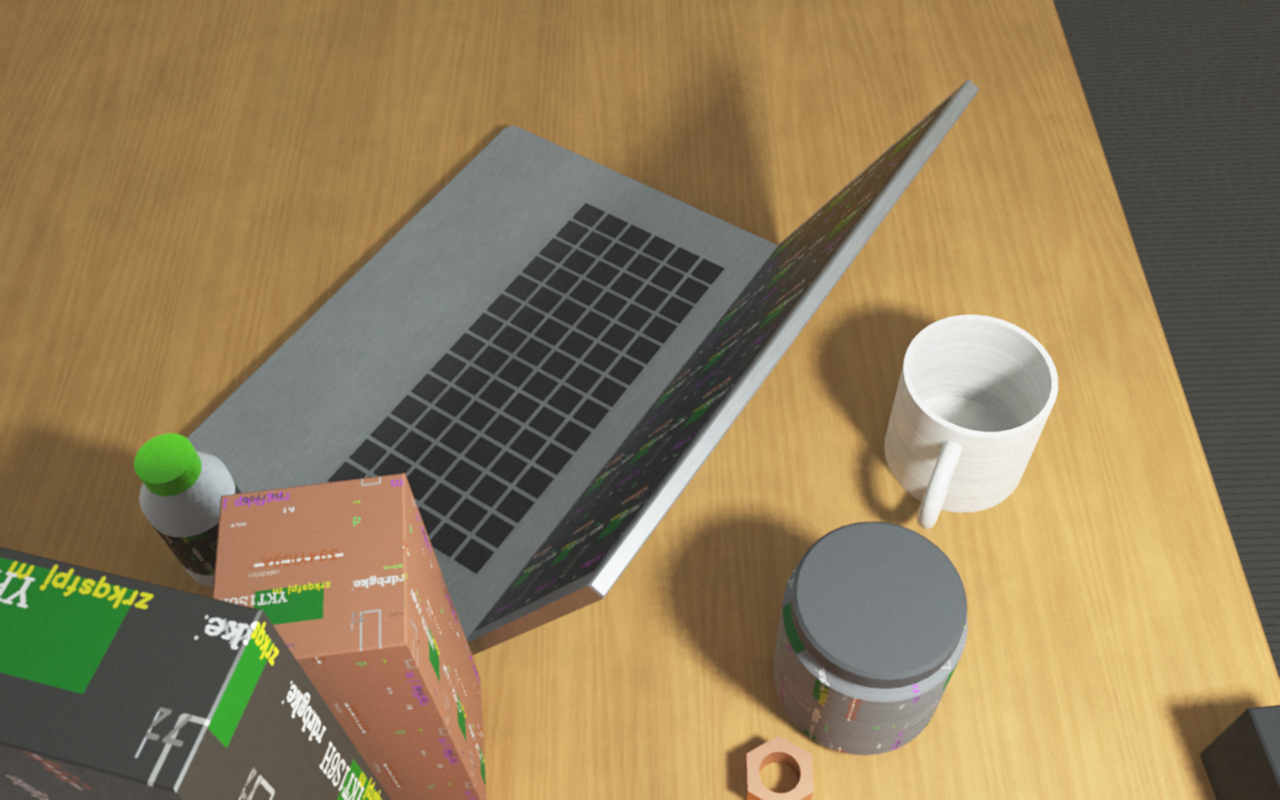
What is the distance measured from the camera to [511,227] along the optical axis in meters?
0.818

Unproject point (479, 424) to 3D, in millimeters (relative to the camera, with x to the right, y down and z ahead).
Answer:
(-96, 15, 726)

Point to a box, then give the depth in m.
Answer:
[364,624], 0.437 m

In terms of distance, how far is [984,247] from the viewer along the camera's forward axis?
0.810 meters

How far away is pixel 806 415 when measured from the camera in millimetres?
738

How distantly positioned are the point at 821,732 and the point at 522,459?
0.766ft

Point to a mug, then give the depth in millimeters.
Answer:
(972, 395), 731 millimeters

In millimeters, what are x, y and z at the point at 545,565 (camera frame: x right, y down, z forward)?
(-47, 82, 598)

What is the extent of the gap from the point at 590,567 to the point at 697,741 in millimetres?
185

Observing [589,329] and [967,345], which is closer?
[967,345]

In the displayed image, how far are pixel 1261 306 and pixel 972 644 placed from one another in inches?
60.87

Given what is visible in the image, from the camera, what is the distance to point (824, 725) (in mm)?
594

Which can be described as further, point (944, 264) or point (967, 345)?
point (944, 264)

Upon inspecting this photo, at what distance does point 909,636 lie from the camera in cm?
54.7

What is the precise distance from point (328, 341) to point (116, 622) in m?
0.428

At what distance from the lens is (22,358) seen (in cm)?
78.3

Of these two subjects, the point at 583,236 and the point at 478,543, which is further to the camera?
the point at 583,236

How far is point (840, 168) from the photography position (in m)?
0.856

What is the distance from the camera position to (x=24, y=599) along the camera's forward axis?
359 mm
